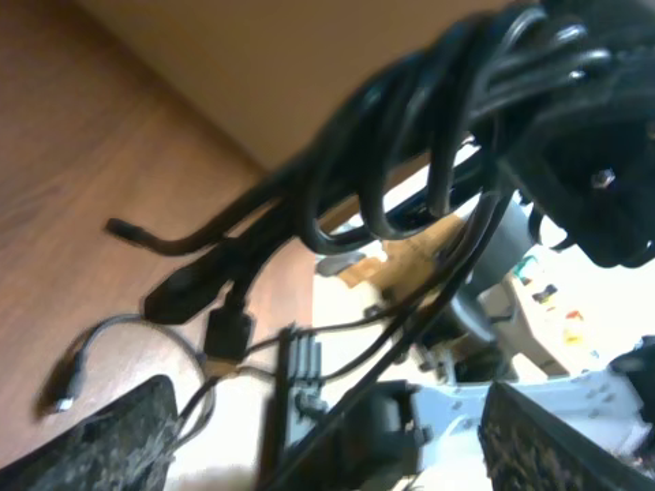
[request] Let me check the distance from the surface at (431, 428) to the surface at (399, 124). Use a full sentence.
[reply] Between the surface at (431, 428) and the surface at (399, 124), the distance is 35.0cm.
[request] Which is the more faraway one, the surface at (543, 468) or the surface at (266, 325)? Use a full sentence.
[reply] Looking at the surface at (543, 468) and the surface at (266, 325), the one further back is the surface at (266, 325).
[request] Please compare the surface at (431, 428) and the surface at (220, 443) and say which is nearer to the camera. Use a full sentence.
[reply] Depth-wise, of the surface at (431, 428) and the surface at (220, 443), the nearer is the surface at (431, 428).
[request] What distance separates the surface at (498, 127) from the surface at (543, 468)? Use a full sentence.
[reply] In the real scene, the surface at (498, 127) and the surface at (543, 468) are separated by 8.0cm, point to point.
